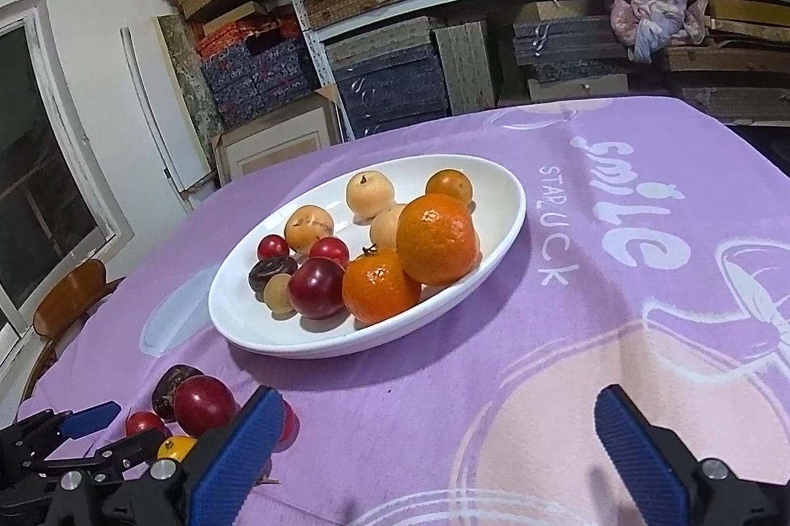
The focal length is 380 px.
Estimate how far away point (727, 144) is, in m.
0.329
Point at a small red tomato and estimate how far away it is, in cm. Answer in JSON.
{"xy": [271, 246], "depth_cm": 30.7}
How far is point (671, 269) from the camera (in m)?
0.210
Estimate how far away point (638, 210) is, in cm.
26.9
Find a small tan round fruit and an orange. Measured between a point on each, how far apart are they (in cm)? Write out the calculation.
Small tan round fruit: pixel (370, 193), depth ≈ 32.6 cm
Orange: pixel (436, 235), depth ≈ 18.4 cm
Difference across the image ≈ 8.2 cm
Depth difference = 32.6 − 18.4 = 14.2 cm
Distance = √(difference across the image² + depth difference²) = √(8.2² + 14.2²) = 16.4 cm
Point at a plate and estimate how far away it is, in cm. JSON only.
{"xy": [244, 321], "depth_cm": 25.3}
